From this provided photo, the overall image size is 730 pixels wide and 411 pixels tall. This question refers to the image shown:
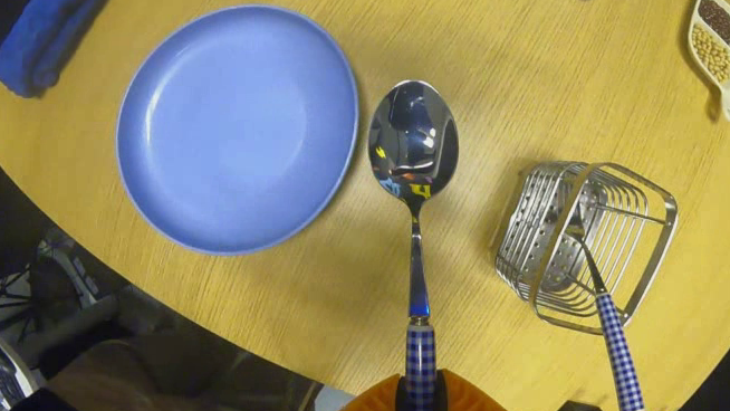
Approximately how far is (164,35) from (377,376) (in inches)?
16.20

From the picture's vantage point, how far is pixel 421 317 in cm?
13.0

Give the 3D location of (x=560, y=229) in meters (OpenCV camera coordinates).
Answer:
(0.101, 0.013, 0.170)

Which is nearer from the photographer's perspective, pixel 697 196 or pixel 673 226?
pixel 673 226

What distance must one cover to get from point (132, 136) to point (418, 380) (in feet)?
0.975

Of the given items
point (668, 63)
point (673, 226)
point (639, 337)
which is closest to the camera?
point (673, 226)

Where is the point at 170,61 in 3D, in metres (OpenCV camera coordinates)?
(-0.167, -0.138, 0.252)

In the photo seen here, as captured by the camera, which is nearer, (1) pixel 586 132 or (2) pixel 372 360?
(1) pixel 586 132

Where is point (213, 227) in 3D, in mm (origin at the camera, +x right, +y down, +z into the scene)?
(-121, 17, 275)

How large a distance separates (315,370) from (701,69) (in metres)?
0.494

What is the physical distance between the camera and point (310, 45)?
24.8 centimetres

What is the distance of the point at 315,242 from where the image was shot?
27.6 centimetres

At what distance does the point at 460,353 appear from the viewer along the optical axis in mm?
277

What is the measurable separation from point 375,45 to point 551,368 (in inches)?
13.89

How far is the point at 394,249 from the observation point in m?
0.271

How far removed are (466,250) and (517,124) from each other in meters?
0.118

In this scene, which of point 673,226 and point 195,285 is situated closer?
point 673,226

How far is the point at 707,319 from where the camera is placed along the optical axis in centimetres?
25.1

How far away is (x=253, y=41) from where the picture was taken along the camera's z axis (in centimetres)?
25.7

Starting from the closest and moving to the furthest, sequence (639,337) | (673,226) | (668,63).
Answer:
(673,226) → (668,63) → (639,337)

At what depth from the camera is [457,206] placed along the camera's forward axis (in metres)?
0.264

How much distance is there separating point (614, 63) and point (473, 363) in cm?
32.8

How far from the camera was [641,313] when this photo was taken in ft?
0.847
